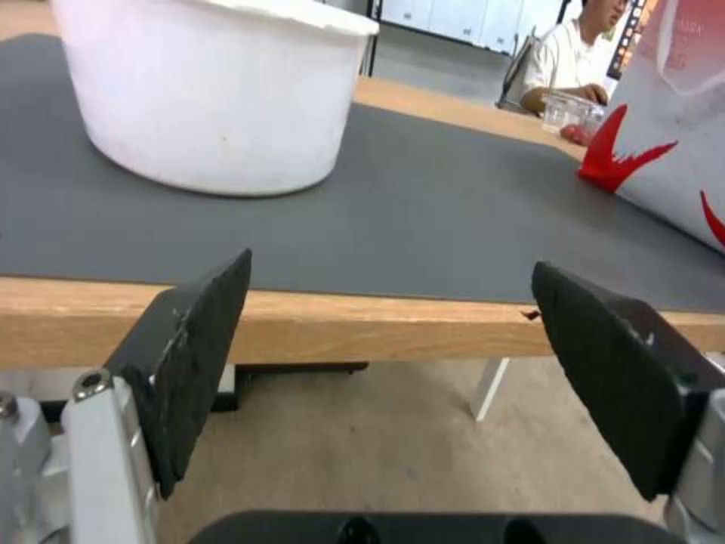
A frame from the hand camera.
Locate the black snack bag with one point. I don't see a black snack bag.
